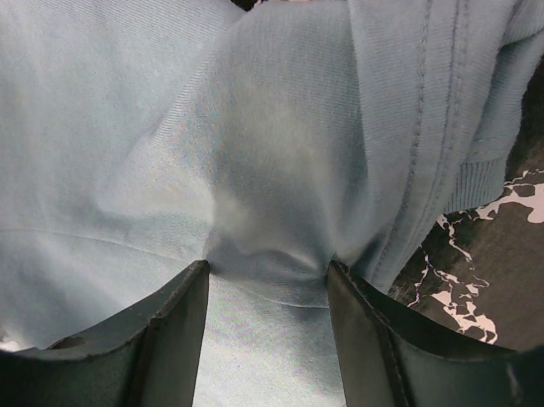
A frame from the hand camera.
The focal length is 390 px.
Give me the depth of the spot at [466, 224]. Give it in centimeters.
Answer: 12.9 cm
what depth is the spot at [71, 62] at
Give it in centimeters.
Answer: 14.5 cm
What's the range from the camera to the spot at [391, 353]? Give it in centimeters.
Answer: 7.3 cm
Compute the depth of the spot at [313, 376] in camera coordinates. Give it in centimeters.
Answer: 16.4 cm
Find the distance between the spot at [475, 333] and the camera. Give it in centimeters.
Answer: 14.4 cm
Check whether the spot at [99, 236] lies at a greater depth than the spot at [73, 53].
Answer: yes
